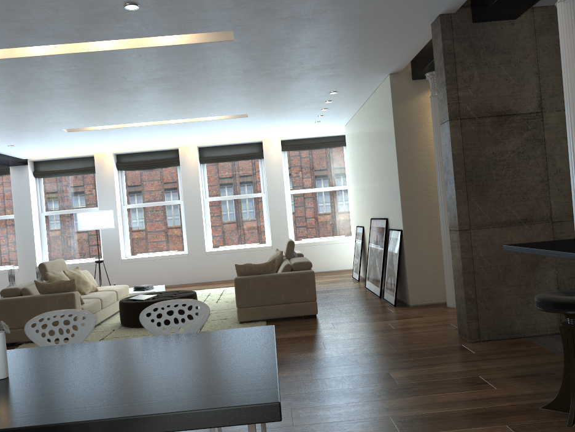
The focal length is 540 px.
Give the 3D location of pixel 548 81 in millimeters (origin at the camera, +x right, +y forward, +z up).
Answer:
(2382, 5003, 1228)

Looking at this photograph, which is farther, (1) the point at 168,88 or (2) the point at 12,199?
(2) the point at 12,199

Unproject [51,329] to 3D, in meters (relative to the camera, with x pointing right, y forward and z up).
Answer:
(-1.44, 3.29, -0.69)

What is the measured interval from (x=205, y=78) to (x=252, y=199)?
5.96 meters

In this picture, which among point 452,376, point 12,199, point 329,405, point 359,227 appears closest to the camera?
point 329,405

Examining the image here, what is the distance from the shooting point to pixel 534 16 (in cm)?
500

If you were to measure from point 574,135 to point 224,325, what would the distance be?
4458mm

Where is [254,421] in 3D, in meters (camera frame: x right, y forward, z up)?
(-0.10, 1.65, -0.62)

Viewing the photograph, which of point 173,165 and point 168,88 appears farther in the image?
point 173,165

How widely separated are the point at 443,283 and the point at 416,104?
233 centimetres

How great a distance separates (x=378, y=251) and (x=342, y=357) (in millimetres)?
3549

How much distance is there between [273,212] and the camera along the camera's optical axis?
11949 millimetres

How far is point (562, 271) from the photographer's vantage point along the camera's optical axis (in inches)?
197

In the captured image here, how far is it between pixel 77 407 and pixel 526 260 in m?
4.31

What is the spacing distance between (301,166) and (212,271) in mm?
3092

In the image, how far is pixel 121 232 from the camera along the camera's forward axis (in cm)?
1202

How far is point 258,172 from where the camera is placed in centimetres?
1231

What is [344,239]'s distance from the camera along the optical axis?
12010 millimetres

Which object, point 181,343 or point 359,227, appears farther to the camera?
point 359,227

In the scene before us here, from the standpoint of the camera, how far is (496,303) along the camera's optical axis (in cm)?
498

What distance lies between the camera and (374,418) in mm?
3377

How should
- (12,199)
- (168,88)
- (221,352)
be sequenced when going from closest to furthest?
(221,352)
(168,88)
(12,199)

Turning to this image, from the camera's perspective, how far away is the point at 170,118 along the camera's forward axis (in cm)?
859
